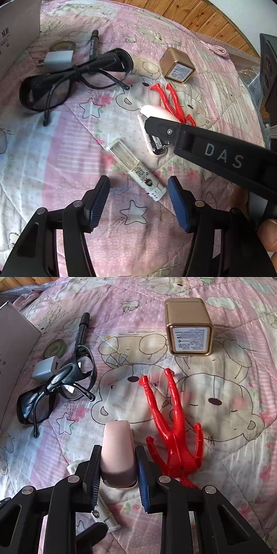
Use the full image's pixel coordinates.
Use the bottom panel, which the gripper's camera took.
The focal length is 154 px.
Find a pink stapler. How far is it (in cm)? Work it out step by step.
Position in the image: (118, 449)
Edges: (101, 456), (134, 453)
Size in the image = sqrt((134 - 101)^2 + (456 - 453)^2) = 33 px
True size ≈ 2.4 cm
Depth = focal length * true size / size in the image = 154 * 2.4 / 33 = 11.2 cm
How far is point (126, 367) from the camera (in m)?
0.172
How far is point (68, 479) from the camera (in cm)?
7.8
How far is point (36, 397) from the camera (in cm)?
17.8
